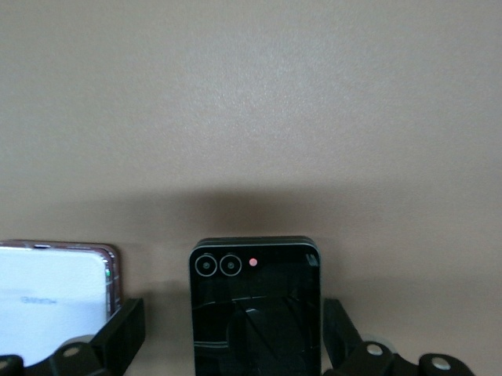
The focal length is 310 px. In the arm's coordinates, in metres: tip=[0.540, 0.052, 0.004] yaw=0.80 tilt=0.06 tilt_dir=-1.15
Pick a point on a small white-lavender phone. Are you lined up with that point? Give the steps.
Small white-lavender phone: at (60, 287)
Spot straight below the gripper: (234, 306)
Offset right in the image ≈ -0.097 m
Offset up in the image ≈ 0.011 m
Image right, in the arm's axes = (cos(yaw), sin(yaw)) = (cos(0.80), sin(0.80)) = (0.697, 0.717)
Image up, in the arm's axes = (-sin(yaw), cos(yaw)) = (-0.717, 0.697)
Move = offset right × image right + offset up × image up = -0.097 × (0.697, 0.717) + 0.011 × (-0.717, 0.697) = (-0.075, -0.062) m
Target = tip + move = (0.540, 0.052) + (-0.075, -0.062) = (0.465, -0.010) m
Length of the move = √((-0.075)² + (-0.062)²) = 0.097 m
Lined up (within 0.02 m)? 0.097 ≥ 0.02, so no
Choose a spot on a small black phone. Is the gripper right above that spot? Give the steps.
Small black phone: at (255, 286)
Spot straight below the gripper: (234, 306)
Offset right in the image ≈ 0.012 m
Offset up in the image ≈ 0.017 m
Image right, in the arm's axes = (cos(yaw), sin(yaw)) = (cos(0.80), sin(0.80)) = (0.697, 0.717)
Image up, in the arm's axes = (-sin(yaw), cos(yaw)) = (-0.717, 0.697)
Move = offset right × image right + offset up × image up = 0.012 × (0.697, 0.717) + 0.017 × (-0.717, 0.697) = (-0.004, 0.020) m
Target = tip + move = (0.540, 0.052) + (-0.004, 0.020) = (0.536, 0.072) m
Length of the move = √((-0.004)² + 0.020²) = 0.02040 m
Lined up (within 0.02 m)? 0.02040 ≥ 0.02, so no
